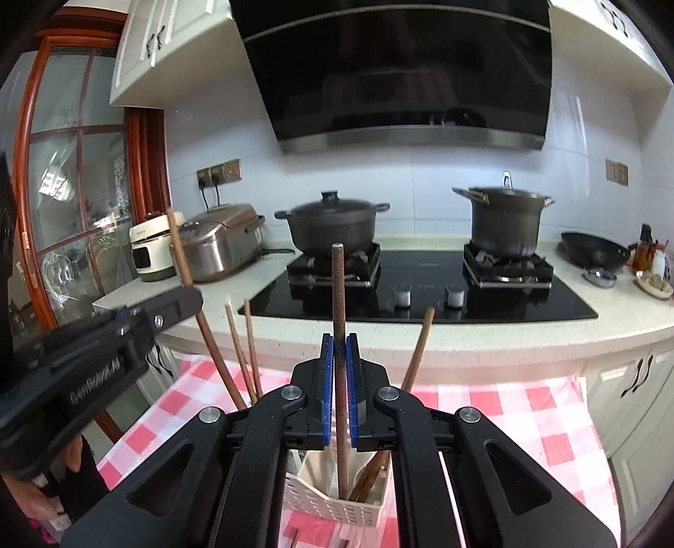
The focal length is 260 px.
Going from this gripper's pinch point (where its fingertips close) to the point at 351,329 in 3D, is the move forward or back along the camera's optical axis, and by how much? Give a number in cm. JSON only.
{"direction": "forward", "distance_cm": 32.3}

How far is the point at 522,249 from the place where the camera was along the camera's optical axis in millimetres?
490

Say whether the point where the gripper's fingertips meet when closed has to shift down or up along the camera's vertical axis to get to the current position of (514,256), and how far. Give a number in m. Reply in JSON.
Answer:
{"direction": "up", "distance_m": 0.087}

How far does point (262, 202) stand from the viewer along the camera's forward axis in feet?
3.271

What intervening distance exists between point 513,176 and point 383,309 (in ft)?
2.346

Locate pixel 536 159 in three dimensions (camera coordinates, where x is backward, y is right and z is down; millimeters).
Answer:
(-666, 720, -431)

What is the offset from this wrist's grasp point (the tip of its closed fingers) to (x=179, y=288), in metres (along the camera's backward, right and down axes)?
(-0.004, -0.095, -0.031)

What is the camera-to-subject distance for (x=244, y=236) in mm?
807

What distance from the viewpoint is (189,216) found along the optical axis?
1.114m

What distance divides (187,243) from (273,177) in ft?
1.451

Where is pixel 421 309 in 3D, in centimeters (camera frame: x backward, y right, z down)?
(-47.9, 15.9, 5.9)

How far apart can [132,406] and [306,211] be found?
1735 mm

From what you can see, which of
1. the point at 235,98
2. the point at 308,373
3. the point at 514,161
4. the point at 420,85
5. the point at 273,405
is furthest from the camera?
the point at 235,98

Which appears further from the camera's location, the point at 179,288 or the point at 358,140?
the point at 358,140

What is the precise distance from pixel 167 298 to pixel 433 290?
529mm

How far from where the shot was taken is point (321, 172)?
89.8 cm

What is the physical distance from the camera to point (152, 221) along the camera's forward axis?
772mm

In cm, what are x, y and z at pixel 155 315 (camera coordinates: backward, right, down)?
(-10.7, -9.2, 1.9)

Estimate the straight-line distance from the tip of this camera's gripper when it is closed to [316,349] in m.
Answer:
0.304

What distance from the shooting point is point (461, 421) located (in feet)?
0.206

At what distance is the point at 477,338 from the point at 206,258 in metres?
0.726

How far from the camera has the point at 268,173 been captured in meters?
0.944

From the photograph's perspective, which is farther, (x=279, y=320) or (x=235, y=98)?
(x=235, y=98)

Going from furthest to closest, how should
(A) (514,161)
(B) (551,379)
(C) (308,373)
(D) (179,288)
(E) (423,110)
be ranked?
1. (A) (514,161)
2. (E) (423,110)
3. (B) (551,379)
4. (D) (179,288)
5. (C) (308,373)

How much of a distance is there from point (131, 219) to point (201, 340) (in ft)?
3.362

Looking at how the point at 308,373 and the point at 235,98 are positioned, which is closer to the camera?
the point at 308,373

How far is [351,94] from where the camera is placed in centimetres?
61.6
